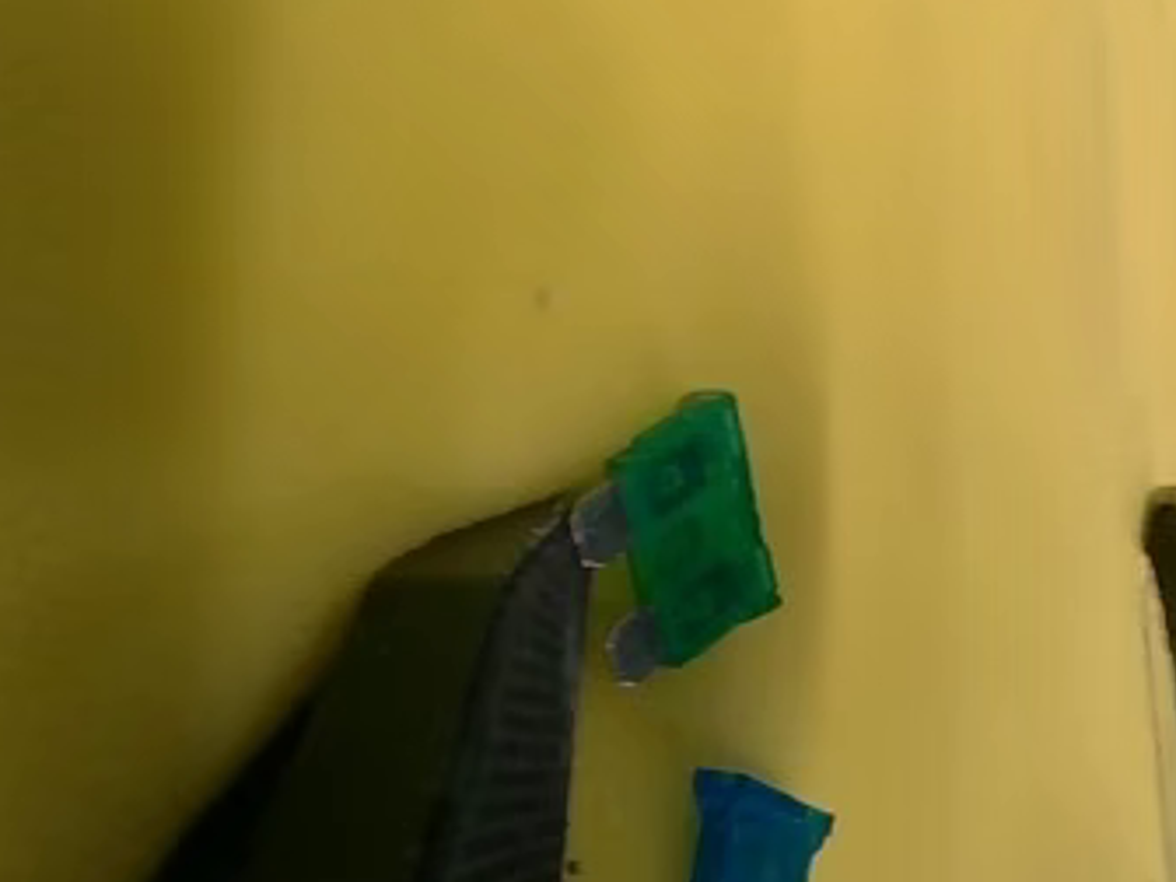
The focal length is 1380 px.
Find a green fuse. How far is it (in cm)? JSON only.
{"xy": [673, 502], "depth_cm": 10.7}
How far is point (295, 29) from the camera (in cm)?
8.1
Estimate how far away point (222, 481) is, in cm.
7.4
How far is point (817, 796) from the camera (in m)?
0.138
